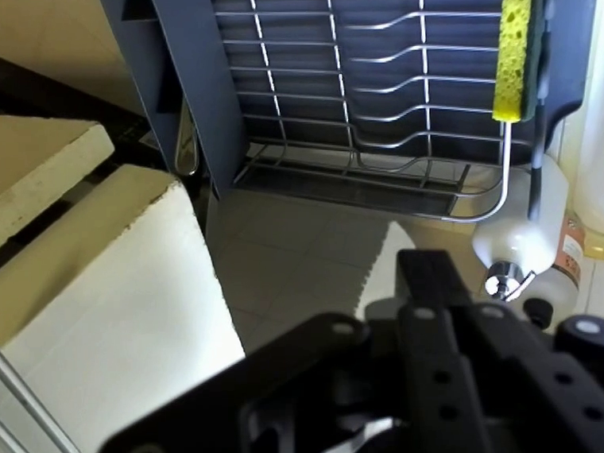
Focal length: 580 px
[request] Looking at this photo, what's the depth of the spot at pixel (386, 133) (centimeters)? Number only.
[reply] 60.9
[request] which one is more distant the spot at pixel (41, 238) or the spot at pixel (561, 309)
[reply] spot at pixel (561, 309)
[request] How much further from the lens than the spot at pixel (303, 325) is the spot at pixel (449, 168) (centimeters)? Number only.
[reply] 48.0
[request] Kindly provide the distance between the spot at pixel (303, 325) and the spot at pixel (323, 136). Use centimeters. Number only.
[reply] 54.4
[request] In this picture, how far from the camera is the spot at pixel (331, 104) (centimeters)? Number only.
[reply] 61.6
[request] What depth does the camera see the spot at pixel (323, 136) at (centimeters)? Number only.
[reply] 65.0
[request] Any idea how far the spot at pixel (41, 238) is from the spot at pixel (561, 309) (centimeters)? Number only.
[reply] 46.7
